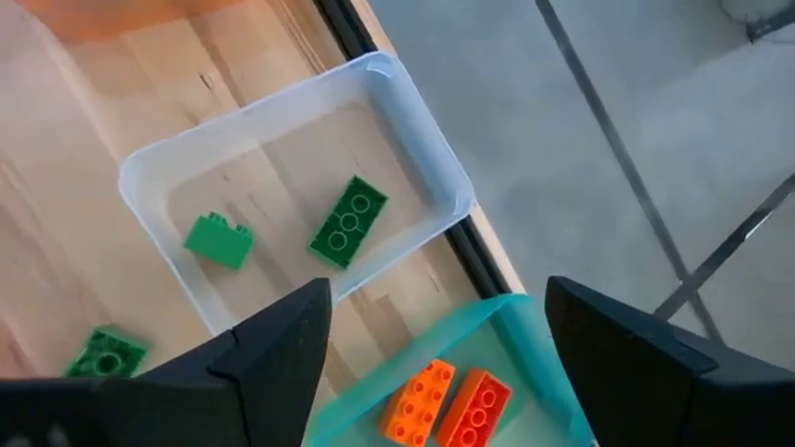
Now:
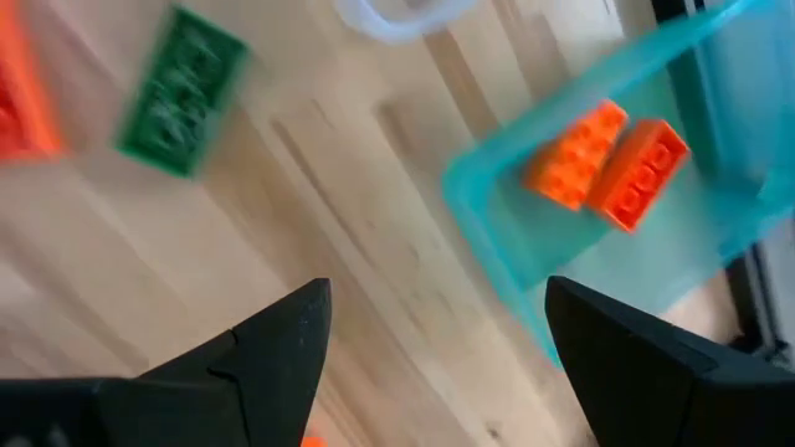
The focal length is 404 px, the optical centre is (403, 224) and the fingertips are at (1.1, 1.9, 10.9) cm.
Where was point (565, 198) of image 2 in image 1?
[410, 442]
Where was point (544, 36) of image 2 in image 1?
[389, 311]
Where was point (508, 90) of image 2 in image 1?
[362, 351]
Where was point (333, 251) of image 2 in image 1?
out of view
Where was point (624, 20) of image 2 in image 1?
[450, 296]
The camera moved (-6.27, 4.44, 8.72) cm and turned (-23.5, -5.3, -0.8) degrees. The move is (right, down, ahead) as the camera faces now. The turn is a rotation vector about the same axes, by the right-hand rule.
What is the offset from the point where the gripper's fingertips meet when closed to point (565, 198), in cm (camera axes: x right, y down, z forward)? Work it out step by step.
Same point in image 1: (410, 442)
Lens distortion: small
Corrected for the turn = (410, 442) rotated by (23.5, 5.3, 0.8) degrees = (443, 259)
Parallax in x = 443 − 565 = -122 px
Pixels from centre = 443 − 403 = 40 px
Depth = (focal length × move right − pixels from centre × move ahead) ÷ parallax = (404 × (-6.27) − 40 × 8.72) ÷ (-122) = (-2533.08 − 348.8) ÷ (-122) = -2881.88 ÷ (-122) = 23.6 cm
Right of the camera = (x − centre x) × depth ÷ focal length = (565 − 403) × 23.6 ÷ 404 = 9.5 cm
Down from the camera = (y − centre y) × depth ÷ focal length = (198 − 224) × 23.6 ÷ 404 = -1.5 cm
From the fingertips = (right, down, depth) − fingertips = (9.5, -1.5, 23.6) − (1.1, 1.9, 10.9) = (8.4, -3.4, 12.7) cm
Would the fingertips close on that exact spot? no
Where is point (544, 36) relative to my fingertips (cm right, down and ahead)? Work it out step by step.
Same point in image 1: (389, 311)
Lens distortion: small
Corrected for the turn = (389, 311) rotated by (23.5, 5.3, 0.8) degrees = (427, 143)
Parallax in x = 427 − 544 = -117 px
Pixels from centre = 427 − 403 = 24 px
Depth = (focal length × move right − pixels from centre × move ahead) ÷ parallax = (404 × (-6.27) − 24 × 8.72) ÷ (-117) = (-2533.08 − 209.28) ÷ (-117) = -2742.36 ÷ (-117) = 23.4 cm
Right of the camera = (x − centre x) × depth ÷ focal length = (544 − 403) × 23.4 ÷ 404 = 8.2 cm
Down from the camera = (y − centre y) × depth ÷ focal length = (36 − 224) × 23.4 ÷ 404 = -10.9 cm
From the fingertips = (right, down, depth) − fingertips = (8.2, -10.9, 23.4) − (1.1, 1.9, 10.9) = (7.1, -12.8, 12.5) cm
Would the fingertips close on that exact spot? no
